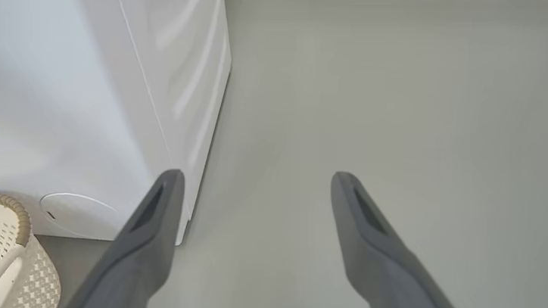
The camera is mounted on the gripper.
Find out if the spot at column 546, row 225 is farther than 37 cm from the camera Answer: yes
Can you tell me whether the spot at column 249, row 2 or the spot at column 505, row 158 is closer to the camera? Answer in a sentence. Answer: Depth-wise, of the spot at column 249, row 2 and the spot at column 505, row 158, the nearer is the spot at column 505, row 158.
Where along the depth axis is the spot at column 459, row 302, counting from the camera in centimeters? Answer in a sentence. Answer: By my estimate, the spot at column 459, row 302 is 41.6 cm from the camera.
